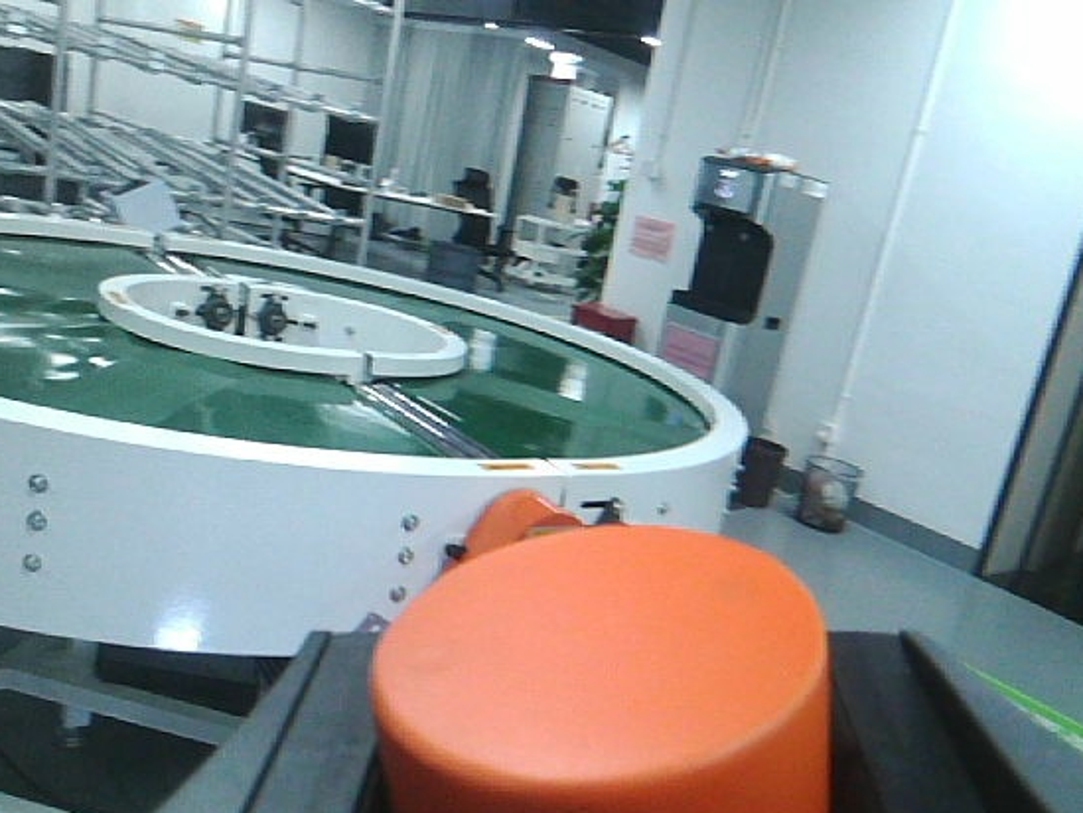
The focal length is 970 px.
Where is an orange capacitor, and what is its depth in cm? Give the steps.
Position in the image: (604, 699)
Edge pixels: (381, 737), (827, 737)
Apparent size = 827 - 381 = 446 px
Real size ≈ 3.8 cm
Depth = focal length × real size / apparent size = 970 × 3.8 / 446 = 8.3 cm
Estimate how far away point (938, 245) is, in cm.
399.2
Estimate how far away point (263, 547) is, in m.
1.066
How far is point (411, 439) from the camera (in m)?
1.369
